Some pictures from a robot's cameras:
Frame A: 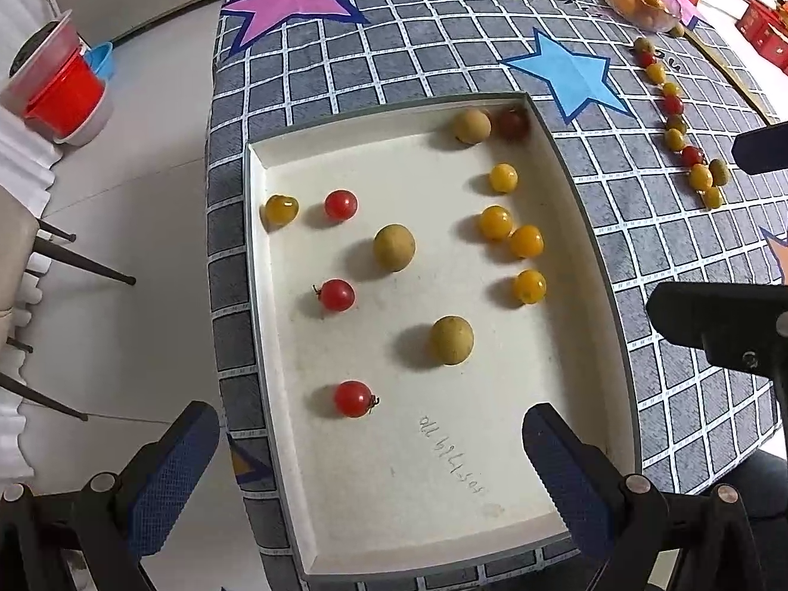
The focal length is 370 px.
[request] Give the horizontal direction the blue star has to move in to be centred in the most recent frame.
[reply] left
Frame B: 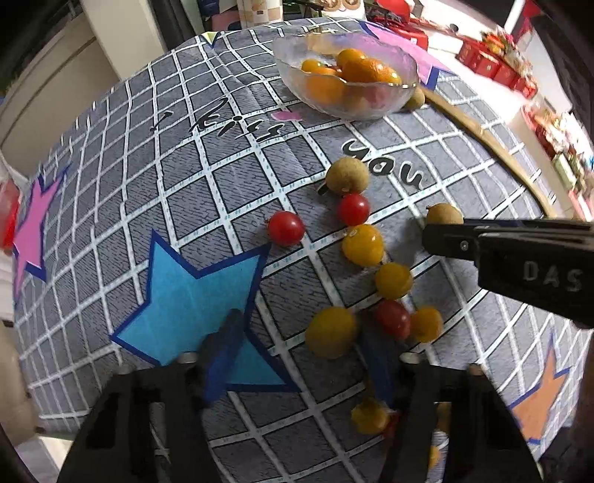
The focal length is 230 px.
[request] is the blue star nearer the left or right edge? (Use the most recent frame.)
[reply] left
